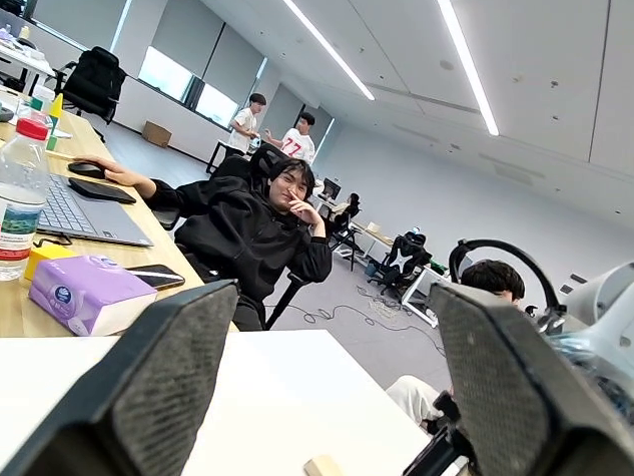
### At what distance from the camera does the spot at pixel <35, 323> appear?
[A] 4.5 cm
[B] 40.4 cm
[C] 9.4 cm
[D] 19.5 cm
B

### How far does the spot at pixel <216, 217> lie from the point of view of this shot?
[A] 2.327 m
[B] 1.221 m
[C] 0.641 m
B

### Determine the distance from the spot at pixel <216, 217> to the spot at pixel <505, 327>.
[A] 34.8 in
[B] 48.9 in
B

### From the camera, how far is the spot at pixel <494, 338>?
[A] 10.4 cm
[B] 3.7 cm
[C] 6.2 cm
C

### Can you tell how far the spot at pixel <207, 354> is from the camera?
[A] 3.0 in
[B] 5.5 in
A

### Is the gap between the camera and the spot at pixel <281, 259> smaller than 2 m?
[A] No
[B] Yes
B

